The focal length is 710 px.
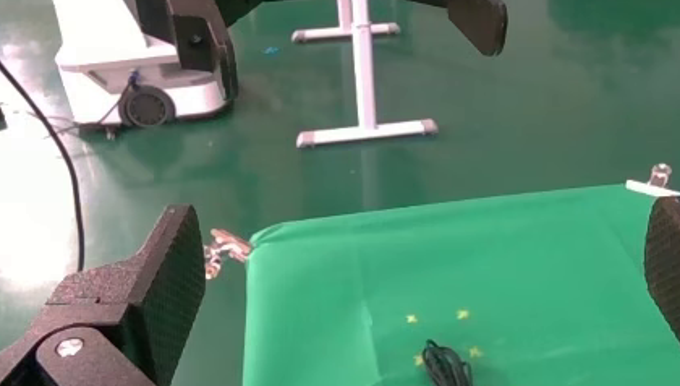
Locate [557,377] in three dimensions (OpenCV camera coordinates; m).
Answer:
(0.227, 0.191, 0.724)

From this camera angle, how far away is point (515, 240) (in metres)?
0.92

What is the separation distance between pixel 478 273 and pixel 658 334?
8.59 inches

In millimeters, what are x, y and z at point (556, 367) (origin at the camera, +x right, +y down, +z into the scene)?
(229, 184, 736)

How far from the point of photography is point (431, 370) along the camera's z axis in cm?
73.8

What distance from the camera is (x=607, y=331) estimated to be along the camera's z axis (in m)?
0.77

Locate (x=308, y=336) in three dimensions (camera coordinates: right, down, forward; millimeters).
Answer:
(-35, 162, 804)

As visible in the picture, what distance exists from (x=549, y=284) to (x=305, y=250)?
31.4 cm

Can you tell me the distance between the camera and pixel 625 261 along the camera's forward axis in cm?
86.7

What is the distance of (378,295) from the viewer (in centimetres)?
85.2

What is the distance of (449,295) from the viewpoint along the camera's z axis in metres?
0.84

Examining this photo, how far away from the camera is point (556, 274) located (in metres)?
0.86

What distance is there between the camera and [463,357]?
76.0 centimetres

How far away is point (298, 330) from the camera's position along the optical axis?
812 millimetres
